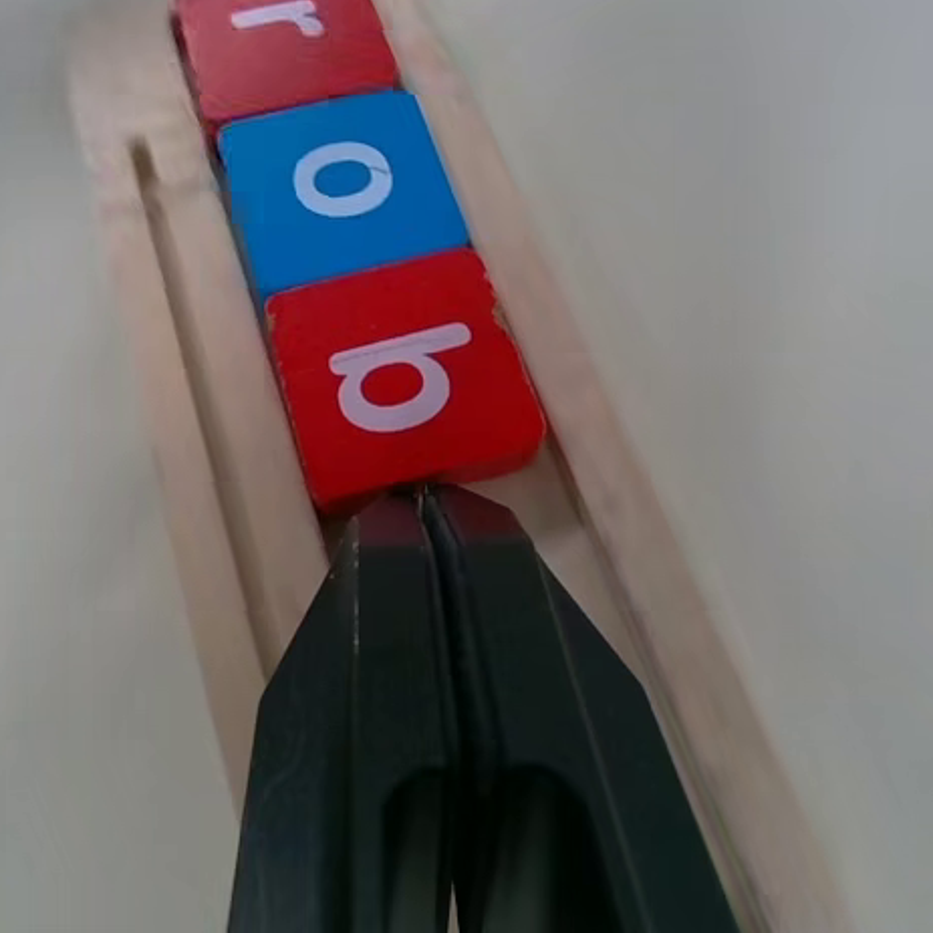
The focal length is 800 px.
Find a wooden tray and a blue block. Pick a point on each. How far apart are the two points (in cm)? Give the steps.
Wooden tray: at (242, 520), depth ≈ 10.3 cm
Blue block: at (373, 206), depth ≈ 11.4 cm
Offset across the image ≈ 4.7 cm
Depth offset = 11.4 - 10.3 = 1.1 cm
Straight-line distance = sqrt(offset across the image^2 + depth offset^2) = sqrt(4.7^2 + 1.1^2) = 4.8 cm
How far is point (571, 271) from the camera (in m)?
0.125
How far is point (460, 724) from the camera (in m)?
0.061
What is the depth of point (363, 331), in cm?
10.6
